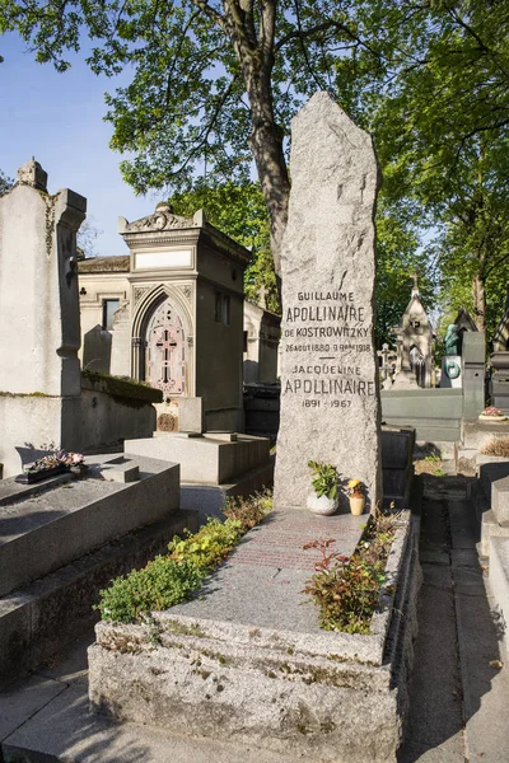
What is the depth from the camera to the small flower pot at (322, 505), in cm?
543.8
